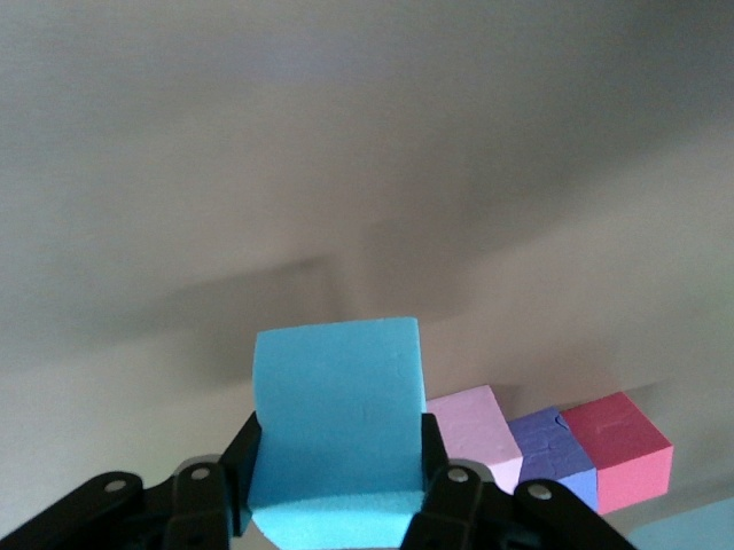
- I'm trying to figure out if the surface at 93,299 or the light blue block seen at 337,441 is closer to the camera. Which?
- Closer: the light blue block seen at 337,441
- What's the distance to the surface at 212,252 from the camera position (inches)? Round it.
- 8in, roughly.
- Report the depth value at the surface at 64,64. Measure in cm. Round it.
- It's about 15cm away.
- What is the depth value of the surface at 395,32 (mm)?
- Somewhere near 170mm.
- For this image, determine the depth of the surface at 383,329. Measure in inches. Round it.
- Somewhere near 6in.
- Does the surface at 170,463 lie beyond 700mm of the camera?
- No
